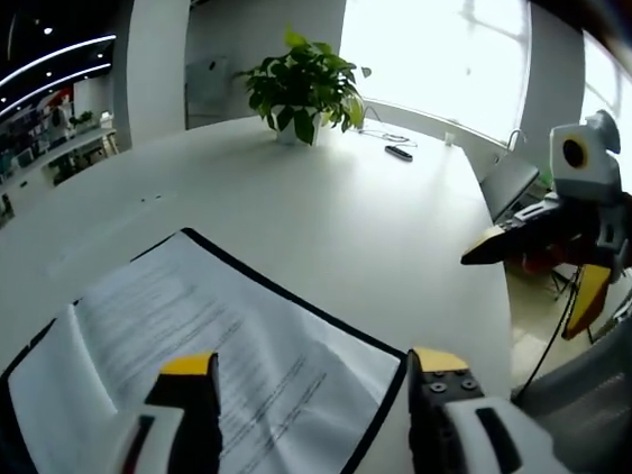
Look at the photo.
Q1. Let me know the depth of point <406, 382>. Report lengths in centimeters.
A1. 16.2

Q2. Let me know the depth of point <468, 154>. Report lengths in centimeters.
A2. 169.9

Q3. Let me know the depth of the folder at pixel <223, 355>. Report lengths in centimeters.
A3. 16.0

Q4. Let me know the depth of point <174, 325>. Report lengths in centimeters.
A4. 17.3

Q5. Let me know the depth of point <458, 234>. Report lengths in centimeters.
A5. 37.0

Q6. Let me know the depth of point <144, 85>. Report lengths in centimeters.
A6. 159.1

